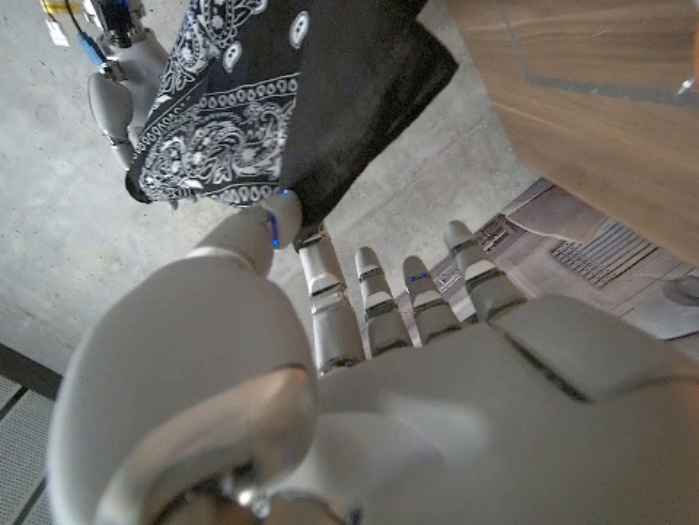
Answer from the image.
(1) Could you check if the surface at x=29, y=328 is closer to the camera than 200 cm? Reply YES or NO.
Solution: YES
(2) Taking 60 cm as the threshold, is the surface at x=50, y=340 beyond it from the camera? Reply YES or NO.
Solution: YES
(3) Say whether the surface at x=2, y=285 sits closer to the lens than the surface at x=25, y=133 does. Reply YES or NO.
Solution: NO
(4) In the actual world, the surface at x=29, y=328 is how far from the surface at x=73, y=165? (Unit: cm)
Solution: 56.6
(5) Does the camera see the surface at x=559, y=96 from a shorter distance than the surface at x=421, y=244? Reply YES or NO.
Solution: YES
